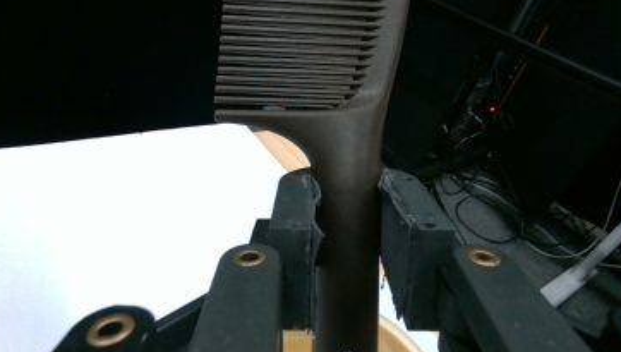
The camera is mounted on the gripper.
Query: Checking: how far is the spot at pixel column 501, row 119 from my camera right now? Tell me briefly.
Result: It's 166.9 cm away.
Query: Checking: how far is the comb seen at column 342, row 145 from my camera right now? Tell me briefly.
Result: It's 9.4 cm away.
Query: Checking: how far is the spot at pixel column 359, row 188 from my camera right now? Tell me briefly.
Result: It's 9.5 cm away.
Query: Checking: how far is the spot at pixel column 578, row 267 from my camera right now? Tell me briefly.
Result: It's 131.2 cm away.
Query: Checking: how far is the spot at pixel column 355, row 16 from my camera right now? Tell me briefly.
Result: It's 9.3 cm away.
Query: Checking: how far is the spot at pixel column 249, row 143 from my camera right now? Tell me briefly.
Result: It's 43.5 cm away.
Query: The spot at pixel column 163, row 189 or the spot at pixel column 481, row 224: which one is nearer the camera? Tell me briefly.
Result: The spot at pixel column 163, row 189 is closest.
